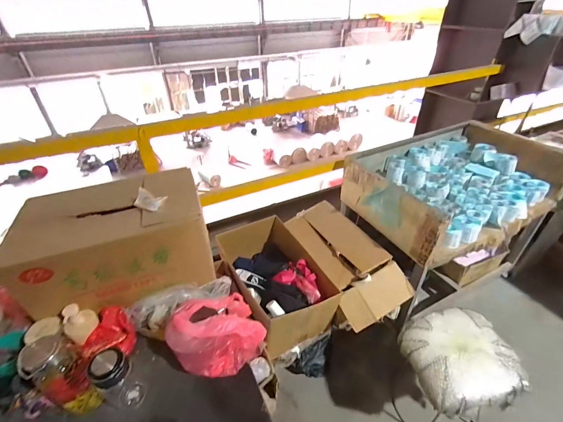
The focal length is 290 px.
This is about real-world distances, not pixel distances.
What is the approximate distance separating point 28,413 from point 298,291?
2.688 feet

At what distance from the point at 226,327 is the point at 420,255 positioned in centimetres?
83.8

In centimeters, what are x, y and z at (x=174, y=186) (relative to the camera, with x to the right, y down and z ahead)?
(-32.3, -7.5, 88.1)

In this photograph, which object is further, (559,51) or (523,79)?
(523,79)

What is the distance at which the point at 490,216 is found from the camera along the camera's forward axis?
1324 mm

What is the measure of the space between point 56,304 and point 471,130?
214.7 centimetres

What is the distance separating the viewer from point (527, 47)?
5.215 ft

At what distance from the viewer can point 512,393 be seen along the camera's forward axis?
0.964 meters

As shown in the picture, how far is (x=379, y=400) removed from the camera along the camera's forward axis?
1.600 m

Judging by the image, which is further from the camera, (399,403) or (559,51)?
(559,51)

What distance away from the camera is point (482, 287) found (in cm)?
171.8

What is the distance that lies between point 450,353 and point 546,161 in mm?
1147

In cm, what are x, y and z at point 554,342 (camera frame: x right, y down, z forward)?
(151.6, 73.1, 160.0)

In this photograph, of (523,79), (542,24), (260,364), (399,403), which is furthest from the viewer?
(523,79)

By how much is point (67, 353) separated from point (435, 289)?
5.697ft

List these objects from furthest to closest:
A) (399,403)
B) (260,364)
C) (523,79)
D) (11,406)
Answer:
(523,79), (399,403), (260,364), (11,406)

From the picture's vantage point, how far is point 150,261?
841 mm

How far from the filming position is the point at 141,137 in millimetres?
1014

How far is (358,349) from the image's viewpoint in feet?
5.596

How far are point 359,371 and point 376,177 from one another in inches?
45.26

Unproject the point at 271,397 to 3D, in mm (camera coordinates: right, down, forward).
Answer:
(-41, 798, 1241)

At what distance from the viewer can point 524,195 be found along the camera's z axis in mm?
1449

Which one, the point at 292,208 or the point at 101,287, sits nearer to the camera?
the point at 101,287
